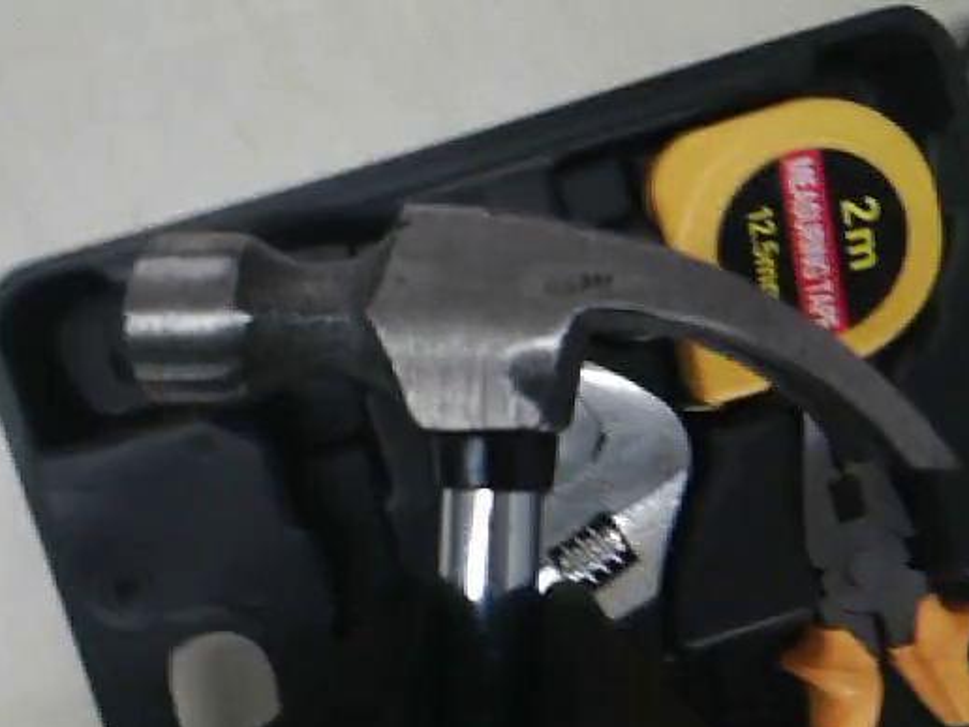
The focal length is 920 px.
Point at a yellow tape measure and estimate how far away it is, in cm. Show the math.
Pixel: (804, 218)
Opposite edges: (691, 131), (936, 271)
Span in the image = √((936 − 691)² + (271 − 131)²) = 282 px
Actual span ≈ 5.9 cm
Distance from the camera = focal length × actual span ÷ span in the image = 920 × 5.9 ÷ 282 = 19.2 cm
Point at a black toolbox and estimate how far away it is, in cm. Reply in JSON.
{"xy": [107, 547], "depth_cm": 19.3}
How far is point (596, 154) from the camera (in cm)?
19.3
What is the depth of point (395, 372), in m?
0.104
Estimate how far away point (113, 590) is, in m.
0.193
